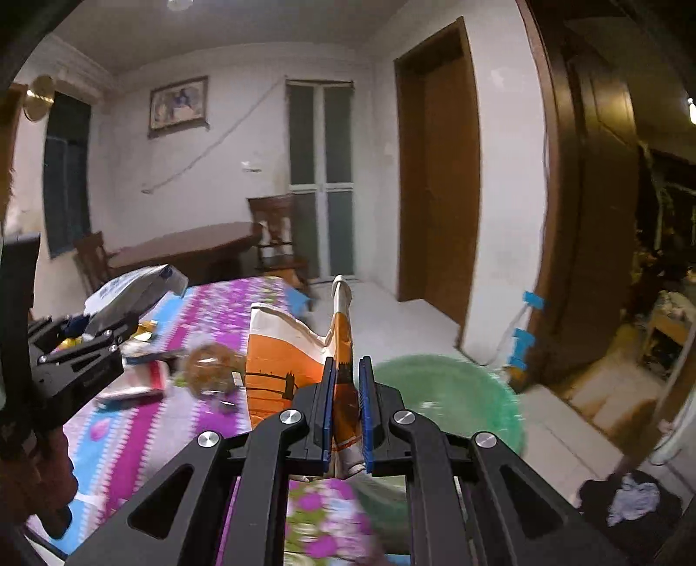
Camera distance of the orange-and-white paper carton? It may not be in the frame, in which case answer 'null'.
Maybe 4.9 inches.

Find the distance between point (x=513, y=379) and the camera.
Depth: 45.9 inches.

